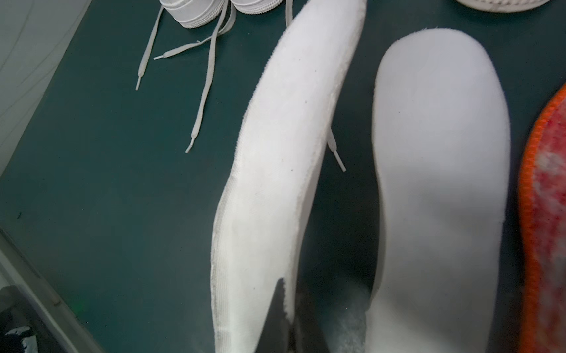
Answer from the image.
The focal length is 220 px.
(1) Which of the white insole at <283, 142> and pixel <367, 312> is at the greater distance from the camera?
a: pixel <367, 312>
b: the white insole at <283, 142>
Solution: a: pixel <367, 312>
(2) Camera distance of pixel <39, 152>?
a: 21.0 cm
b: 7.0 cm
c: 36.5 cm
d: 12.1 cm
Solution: c: 36.5 cm
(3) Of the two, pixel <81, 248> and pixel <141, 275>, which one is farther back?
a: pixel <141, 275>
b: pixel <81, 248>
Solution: b: pixel <81, 248>
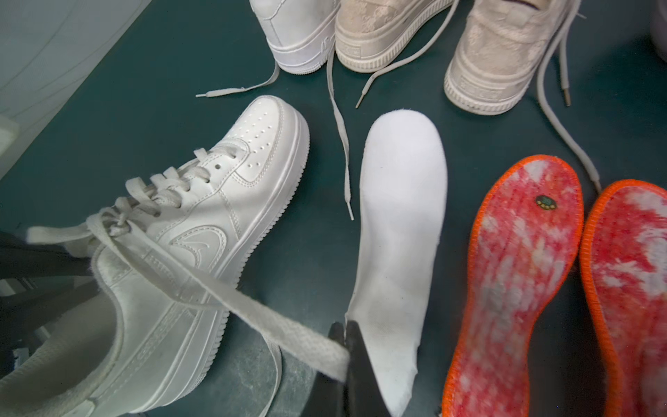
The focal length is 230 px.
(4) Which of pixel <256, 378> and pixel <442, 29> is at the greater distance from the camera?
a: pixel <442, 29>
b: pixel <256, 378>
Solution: a: pixel <442, 29>
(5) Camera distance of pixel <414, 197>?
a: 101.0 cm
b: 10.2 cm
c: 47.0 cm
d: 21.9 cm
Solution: d: 21.9 cm
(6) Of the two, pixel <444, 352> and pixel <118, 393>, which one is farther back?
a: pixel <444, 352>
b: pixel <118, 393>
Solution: a: pixel <444, 352>
